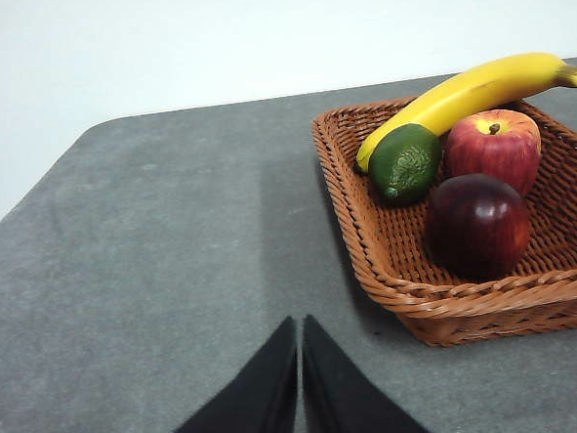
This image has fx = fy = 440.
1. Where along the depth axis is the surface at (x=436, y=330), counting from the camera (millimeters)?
Around 234 millimeters.
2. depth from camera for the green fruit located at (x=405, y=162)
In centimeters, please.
Looks like 34.6 centimeters.
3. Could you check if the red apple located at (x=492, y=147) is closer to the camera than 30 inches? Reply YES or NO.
YES
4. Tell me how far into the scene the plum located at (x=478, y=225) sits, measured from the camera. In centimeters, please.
Its depth is about 25.9 centimeters.
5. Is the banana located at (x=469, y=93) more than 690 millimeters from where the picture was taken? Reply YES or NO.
NO
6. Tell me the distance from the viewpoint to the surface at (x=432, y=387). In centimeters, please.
Around 23.5 centimeters.
